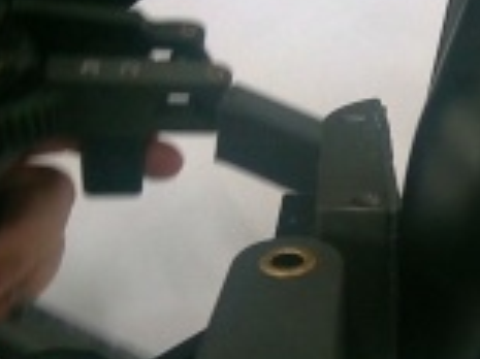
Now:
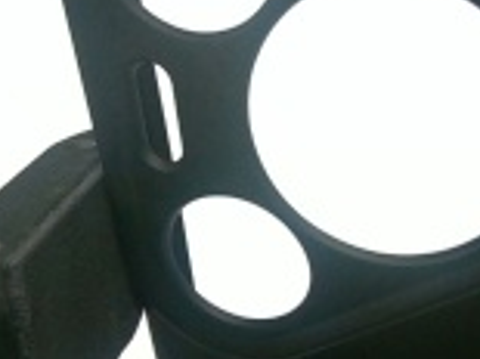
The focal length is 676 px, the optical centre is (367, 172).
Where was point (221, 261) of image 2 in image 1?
hidden
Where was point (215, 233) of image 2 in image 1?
hidden
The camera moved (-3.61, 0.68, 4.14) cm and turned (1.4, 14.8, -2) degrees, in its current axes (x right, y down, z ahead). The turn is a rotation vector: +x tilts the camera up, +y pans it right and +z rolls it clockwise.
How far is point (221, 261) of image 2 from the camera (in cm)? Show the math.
Same point in image 1: hidden, so can't triangulate
Depth by eye ≈ 23.6 cm
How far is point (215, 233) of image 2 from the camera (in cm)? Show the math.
Same point in image 1: hidden, so can't triangulate
Depth by eye ≈ 24.3 cm
